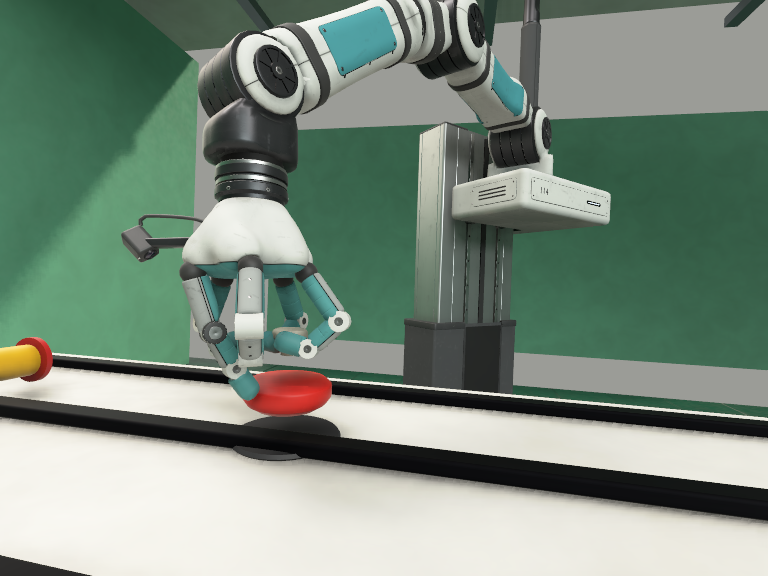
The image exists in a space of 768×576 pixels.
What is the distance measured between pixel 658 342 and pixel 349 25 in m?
6.758

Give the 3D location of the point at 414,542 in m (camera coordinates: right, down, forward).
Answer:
(0.017, 0.144, 0.222)

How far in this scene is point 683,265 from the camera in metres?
5.644

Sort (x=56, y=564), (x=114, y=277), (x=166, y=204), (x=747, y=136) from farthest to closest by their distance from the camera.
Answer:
(x=747, y=136) → (x=166, y=204) → (x=114, y=277) → (x=56, y=564)

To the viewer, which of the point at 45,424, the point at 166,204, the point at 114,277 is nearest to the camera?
the point at 45,424

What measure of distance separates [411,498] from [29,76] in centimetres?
386.4

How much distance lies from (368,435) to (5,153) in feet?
11.543

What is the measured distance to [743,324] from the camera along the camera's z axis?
5.500 meters

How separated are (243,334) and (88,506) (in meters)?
0.142

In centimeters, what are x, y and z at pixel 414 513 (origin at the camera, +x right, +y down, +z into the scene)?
(1.9, 14.4, 25.0)

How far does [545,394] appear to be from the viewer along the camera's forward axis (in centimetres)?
374.5

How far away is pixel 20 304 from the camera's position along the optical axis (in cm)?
273.9

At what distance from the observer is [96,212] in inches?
128.86

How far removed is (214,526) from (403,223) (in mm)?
6344

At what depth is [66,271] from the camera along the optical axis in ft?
9.994

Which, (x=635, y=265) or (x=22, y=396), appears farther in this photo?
(x=635, y=265)

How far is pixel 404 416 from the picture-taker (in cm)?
43.2

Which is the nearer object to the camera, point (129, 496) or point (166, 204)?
point (129, 496)

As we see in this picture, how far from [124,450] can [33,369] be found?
0.230 metres

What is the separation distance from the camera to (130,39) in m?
3.528

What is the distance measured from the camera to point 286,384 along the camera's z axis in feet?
1.115

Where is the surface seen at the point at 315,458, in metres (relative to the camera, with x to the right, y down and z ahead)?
(-0.055, 0.137, 0.315)

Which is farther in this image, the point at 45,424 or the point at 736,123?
the point at 736,123
